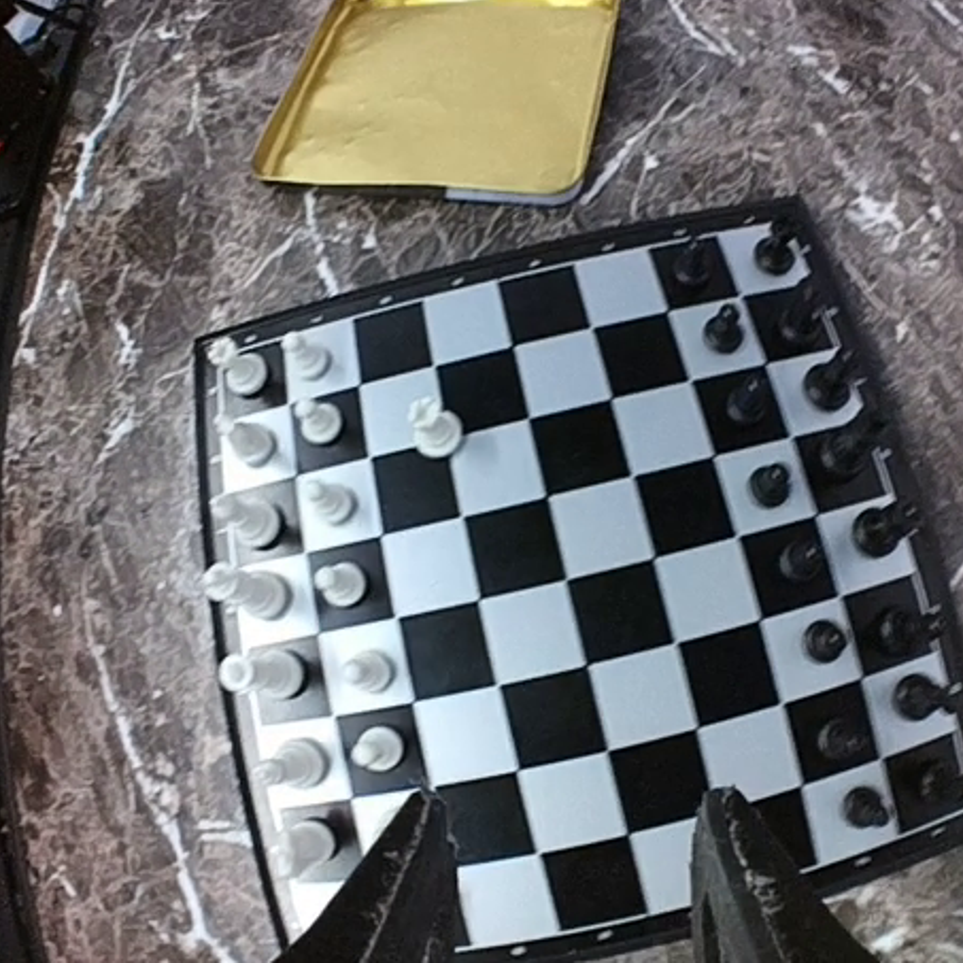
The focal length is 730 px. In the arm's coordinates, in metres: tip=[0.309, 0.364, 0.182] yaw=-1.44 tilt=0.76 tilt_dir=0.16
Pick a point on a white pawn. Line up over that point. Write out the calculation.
White pawn: pixel (436, 430)
Going straight down, the gripper lands at: (588, 742)
Offset right in the picture ~ -0.055 m
Offset up in the picture ~ 0.113 m
Picture right, in the arm's axes = (cos(yaw), sin(yaw)) = (cos(-1.44), sin(-1.44)) = (0.130, -0.991)
Picture up, in the arm's axes = (-sin(yaw), cos(yaw)) = (0.991, 0.130)
Move = offset right * picture right + offset up * picture up = -0.055 * (0.130, -0.991) + 0.113 * (0.991, 0.130) = (0.105, 0.069) m
New position = tip + move = (0.309, 0.364) + (0.105, 0.069) = (0.414, 0.433) m
Length of the move = sqrt(0.105**2 + 0.069**2) = 0.126 m
Already lined up (within 0.02 m)? 0.126 >= 0.02, so no
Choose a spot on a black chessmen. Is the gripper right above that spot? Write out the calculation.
Black chessmen: pixel (876, 532)
Going straight down, the gripper lands at: (588, 742)
Offset right in the picture ~ 0.107 m
Offset up in the picture ~ 0.071 m
Picture right, in the arm's axes = (cos(yaw), sin(yaw)) = (cos(-1.44), sin(-1.44)) = (0.130, -0.991)
Picture up, in the arm's axes = (-sin(yaw), cos(yaw)) = (0.991, 0.130)
Move = offset right * picture right + offset up * picture up = 0.107 * (0.130, -0.991) + 0.071 * (0.991, 0.130) = (0.084, -0.097) m
New position = tip + move = (0.309, 0.364) + (0.084, -0.097) = (0.393, 0.267) m
Length of the move = sqrt(0.084**2 + (-0.097)**2) = 0.128 m
Lined up (within 0.02 m)? 0.128 >= 0.02, so no
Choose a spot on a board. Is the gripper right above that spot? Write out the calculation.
Board: pixel (587, 621)
Going straight down, the gripper lands at: (588, 742)
Offset right in the picture ~ 0.001 m
Offset up in the picture ~ 0.043 m
Picture right, in the arm's axes = (cos(yaw), sin(yaw)) = (cos(-1.44), sin(-1.44)) = (0.130, -0.991)
Picture up, in the arm's axes = (-sin(yaw), cos(yaw)) = (0.991, 0.130)
Move = offset right * picture right + offset up * picture up = 0.001 * (0.130, -0.991) + 0.043 * (0.991, 0.130) = (0.043, 0.005) m
New position = tip + move = (0.309, 0.364) + (0.043, 0.005) = (0.352, 0.369) m
Length of the move = sqrt(0.043**2 + 0.005**2) = 0.043 m
Lined up (within 0.02 m)? 0.043 >= 0.02, so no
